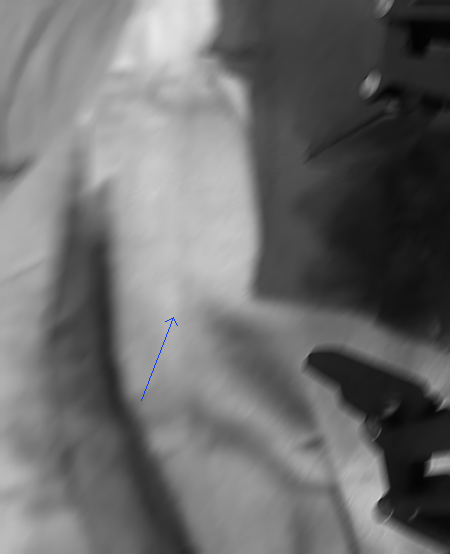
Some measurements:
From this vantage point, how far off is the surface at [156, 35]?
The camera sees the surface at [156, 35] at a depth of 25.1 cm.
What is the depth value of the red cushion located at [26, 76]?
The red cushion located at [26, 76] is at a depth of 30.7 cm.
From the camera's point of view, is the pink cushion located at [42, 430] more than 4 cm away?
yes
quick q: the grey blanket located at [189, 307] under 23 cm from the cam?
yes
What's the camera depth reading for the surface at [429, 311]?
As far as I can tell, the surface at [429, 311] is 11.5 cm from the camera.
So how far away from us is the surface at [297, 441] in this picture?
In camera coordinates, the surface at [297, 441] has a depth of 15.6 cm.
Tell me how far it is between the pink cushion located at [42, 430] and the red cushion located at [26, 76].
The segment joining the pink cushion located at [42, 430] and the red cushion located at [26, 76] has a length of 48.3 cm.
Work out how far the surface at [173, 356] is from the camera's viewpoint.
The surface at [173, 356] appears at a camera distance of 16.3 cm.
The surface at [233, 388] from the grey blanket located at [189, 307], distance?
A straight line from the surface at [233, 388] to the grey blanket located at [189, 307] would be 5.2 cm long.
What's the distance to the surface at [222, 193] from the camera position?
The distance between the camera and the surface at [222, 193] comes out to 16.9 cm.
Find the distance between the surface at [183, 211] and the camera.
Along the camera's viewing axis, the surface at [183, 211] is 17.0 cm out.
